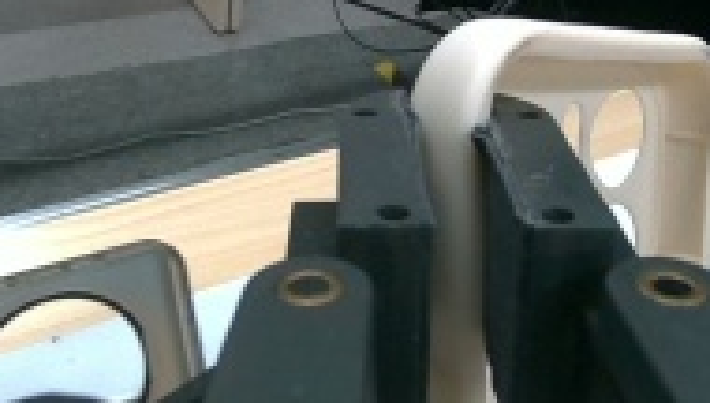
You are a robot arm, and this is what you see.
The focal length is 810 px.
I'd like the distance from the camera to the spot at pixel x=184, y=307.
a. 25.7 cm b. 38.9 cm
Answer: a
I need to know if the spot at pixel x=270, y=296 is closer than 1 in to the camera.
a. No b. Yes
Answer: a
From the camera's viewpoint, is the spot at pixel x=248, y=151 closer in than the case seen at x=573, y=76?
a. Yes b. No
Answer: b
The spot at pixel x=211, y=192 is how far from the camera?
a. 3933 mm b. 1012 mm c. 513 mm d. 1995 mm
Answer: c
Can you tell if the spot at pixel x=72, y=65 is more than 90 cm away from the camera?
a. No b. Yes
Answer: b
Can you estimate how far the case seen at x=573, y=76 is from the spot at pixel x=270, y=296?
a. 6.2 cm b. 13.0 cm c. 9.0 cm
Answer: c
